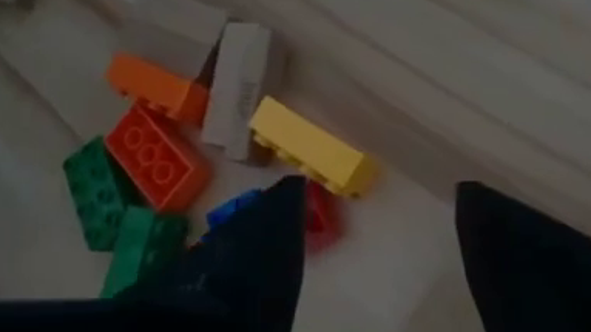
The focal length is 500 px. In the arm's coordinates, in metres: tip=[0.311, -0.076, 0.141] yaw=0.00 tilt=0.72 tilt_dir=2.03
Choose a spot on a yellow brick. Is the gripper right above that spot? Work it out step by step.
Yellow brick: pixel (306, 145)
Spot straight below the gripper: (475, 226)
Gap right in the picture ≈ -0.076 m
Gap up in the picture ≈ 0.039 m
Picture right, in the arm's axes = (cos(yaw), sin(yaw)) = (cos(0.00), sin(0.00)) = (1.000, 0.000)
Picture up, in the arm's axes = (-sin(yaw), cos(yaw)) = (0.000, 1.000)
Move = gap right × picture right + gap up × picture up = -0.076 × (1.000, 0.000) + 0.039 × (0.000, 1.000) = (-0.076, 0.039) m
New position = tip + move = (0.311, -0.076) + (-0.076, 0.039) = (0.235, -0.037) m
Length of the move = √((-0.076)² + 0.039²) = 0.085 m
Lined up (within 0.02 m)? 0.085 ≥ 0.02, so no
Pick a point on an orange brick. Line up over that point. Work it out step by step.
Orange brick: pixel (141, 81)
Spot straight below the gripper: (475, 226)
Gap right in the picture ≈ -0.185 m
Gap up in the picture ≈ 0.086 m
Picture right, in the arm's axes = (cos(yaw), sin(yaw)) = (cos(0.00), sin(0.00)) = (1.000, 0.000)
Picture up, in the arm's axes = (-sin(yaw), cos(yaw)) = (0.000, 1.000)
Move = gap right × picture right + gap up × picture up = -0.185 × (1.000, 0.000) + 0.086 × (0.000, 1.000) = (-0.185, 0.086) m
New position = tip + move = (0.311, -0.076) + (-0.185, 0.086) = (0.126, 0.010) m
Length of the move = √((-0.185)² + 0.086²) = 0.204 m
Lined up to begin with (within 0.02 m)? 0.204 ≥ 0.02, so no
